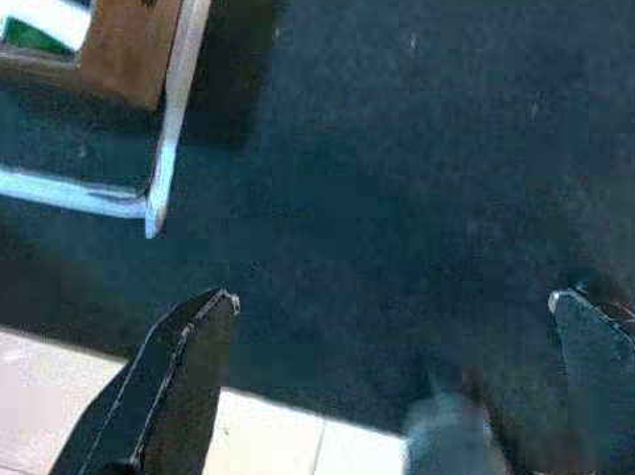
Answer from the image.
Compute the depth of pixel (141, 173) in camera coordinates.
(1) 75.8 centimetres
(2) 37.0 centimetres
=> (1)
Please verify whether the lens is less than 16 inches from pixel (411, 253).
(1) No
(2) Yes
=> (1)
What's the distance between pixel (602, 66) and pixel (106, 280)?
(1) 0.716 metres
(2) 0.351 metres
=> (1)
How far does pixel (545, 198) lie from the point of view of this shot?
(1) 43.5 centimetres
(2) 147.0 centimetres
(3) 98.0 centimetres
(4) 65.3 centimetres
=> (4)
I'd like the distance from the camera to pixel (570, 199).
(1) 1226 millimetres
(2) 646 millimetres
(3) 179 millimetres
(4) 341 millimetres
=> (2)
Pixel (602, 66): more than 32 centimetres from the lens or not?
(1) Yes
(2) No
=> (1)
